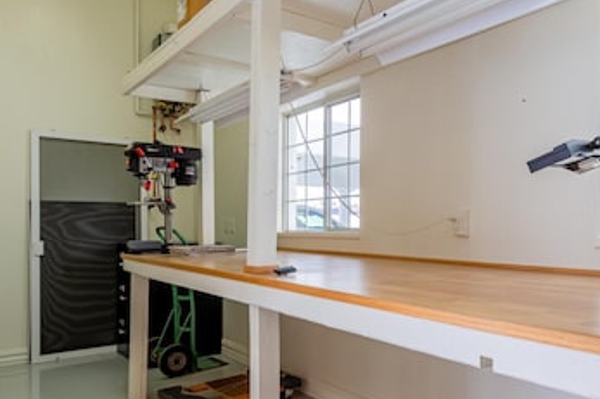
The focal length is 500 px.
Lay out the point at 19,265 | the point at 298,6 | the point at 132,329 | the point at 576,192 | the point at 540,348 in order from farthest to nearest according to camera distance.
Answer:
the point at 19,265
the point at 132,329
the point at 298,6
the point at 576,192
the point at 540,348

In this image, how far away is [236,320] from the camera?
14.8ft

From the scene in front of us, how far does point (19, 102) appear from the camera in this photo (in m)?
4.70

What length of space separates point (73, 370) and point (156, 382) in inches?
32.9

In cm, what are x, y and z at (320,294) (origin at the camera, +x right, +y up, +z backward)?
(7, -28, -146)

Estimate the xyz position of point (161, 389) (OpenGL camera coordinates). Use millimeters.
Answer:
(-889, -1273, -3460)

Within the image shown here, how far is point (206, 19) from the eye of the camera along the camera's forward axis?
8.20ft

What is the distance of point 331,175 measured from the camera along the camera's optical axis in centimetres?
387

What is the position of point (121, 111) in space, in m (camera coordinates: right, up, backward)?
(-1.58, 0.79, -5.07)

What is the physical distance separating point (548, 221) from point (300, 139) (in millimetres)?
2577

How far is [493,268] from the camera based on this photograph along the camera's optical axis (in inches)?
78.9

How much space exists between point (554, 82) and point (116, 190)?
4028mm

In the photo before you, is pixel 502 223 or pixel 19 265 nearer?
pixel 502 223

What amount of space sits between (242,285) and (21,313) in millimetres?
3419

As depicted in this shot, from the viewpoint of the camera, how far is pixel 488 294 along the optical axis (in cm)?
125

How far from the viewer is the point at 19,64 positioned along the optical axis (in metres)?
4.72

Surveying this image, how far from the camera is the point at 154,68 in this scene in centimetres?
326

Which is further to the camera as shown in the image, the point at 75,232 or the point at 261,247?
the point at 75,232

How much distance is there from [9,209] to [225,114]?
226 cm

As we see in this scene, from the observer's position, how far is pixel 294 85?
3126mm

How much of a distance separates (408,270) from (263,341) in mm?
644

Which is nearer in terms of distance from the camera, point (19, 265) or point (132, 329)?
point (132, 329)

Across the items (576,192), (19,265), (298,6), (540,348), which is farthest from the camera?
(19,265)
